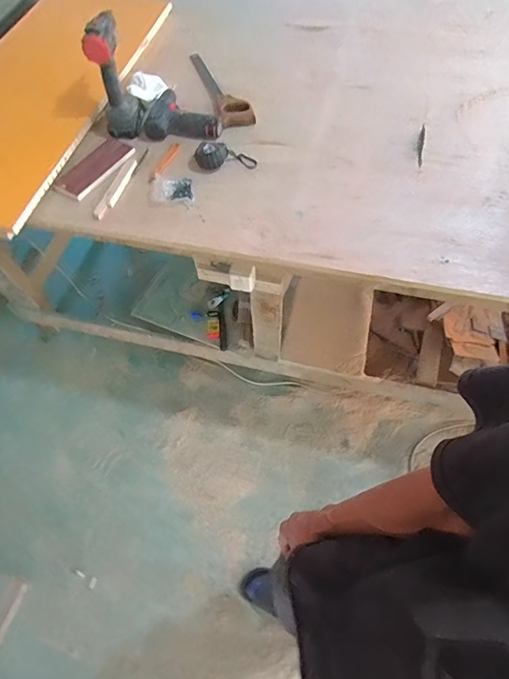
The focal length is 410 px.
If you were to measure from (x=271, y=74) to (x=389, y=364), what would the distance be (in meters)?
1.030

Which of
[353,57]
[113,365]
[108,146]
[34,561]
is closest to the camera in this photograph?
[108,146]

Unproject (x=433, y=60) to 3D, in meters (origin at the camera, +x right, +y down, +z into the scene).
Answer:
(0.502, -0.783, 1.143)

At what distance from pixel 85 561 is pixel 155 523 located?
9.40 inches

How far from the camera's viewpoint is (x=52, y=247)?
4.786 feet

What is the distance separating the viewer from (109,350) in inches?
65.60

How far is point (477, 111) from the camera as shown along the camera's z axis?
1032 mm

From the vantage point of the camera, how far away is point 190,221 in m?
0.913

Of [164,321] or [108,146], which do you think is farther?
[164,321]

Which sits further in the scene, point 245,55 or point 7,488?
point 7,488

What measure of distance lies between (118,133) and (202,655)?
1453 mm

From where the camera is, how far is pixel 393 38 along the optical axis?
3.875 feet

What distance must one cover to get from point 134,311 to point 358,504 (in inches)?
46.59

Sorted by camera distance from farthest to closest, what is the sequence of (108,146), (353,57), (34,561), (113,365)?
(113,365)
(34,561)
(353,57)
(108,146)

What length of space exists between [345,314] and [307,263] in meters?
0.534

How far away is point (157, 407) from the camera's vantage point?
60.62 inches

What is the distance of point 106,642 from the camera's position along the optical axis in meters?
1.195

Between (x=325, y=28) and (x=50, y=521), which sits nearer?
(x=325, y=28)

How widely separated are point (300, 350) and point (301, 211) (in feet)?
1.795

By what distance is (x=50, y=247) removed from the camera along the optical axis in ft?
4.787

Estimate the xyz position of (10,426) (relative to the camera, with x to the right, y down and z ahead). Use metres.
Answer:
(-0.918, 0.328, 1.529)

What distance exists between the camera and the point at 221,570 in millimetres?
1287

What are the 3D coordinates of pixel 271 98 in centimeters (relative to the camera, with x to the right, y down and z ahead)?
(4.9, -67.5, 114.0)
